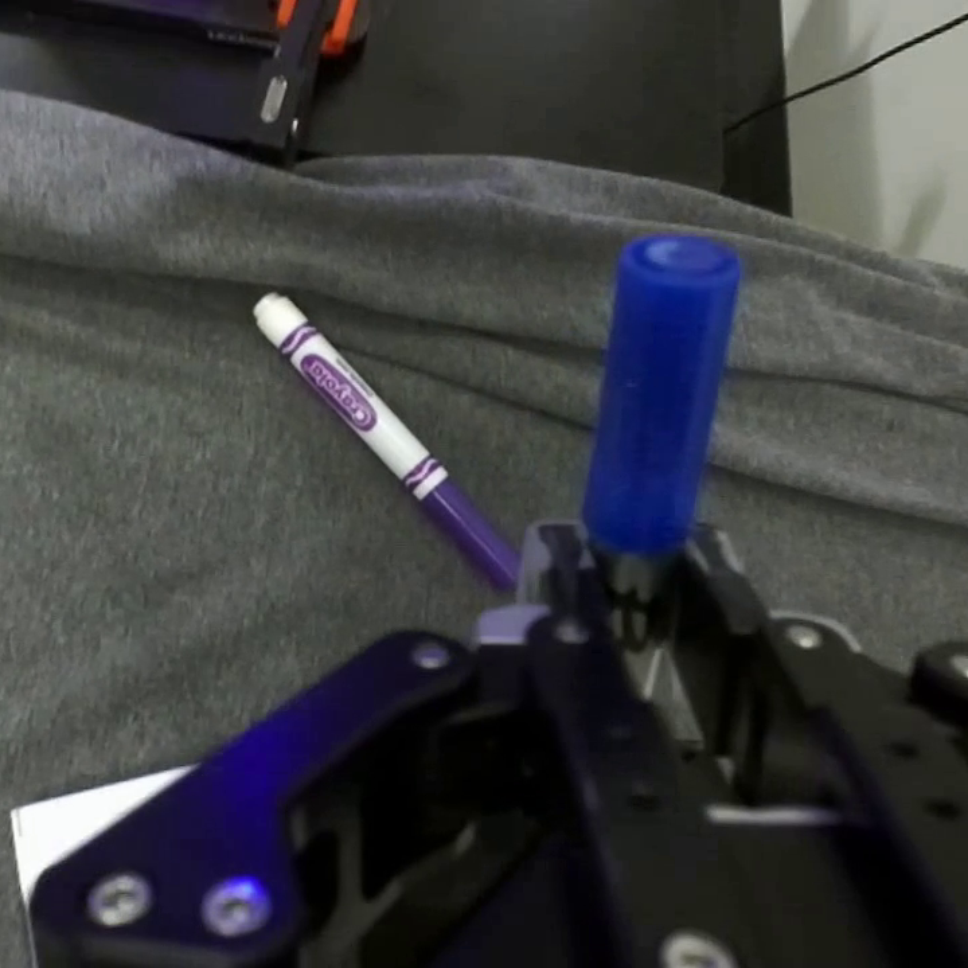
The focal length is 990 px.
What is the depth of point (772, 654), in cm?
12.6
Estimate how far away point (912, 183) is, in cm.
88.6
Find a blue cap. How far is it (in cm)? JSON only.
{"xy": [678, 273], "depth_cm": 14.0}
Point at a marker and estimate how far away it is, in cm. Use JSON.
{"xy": [283, 324], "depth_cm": 35.6}
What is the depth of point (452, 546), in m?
0.358
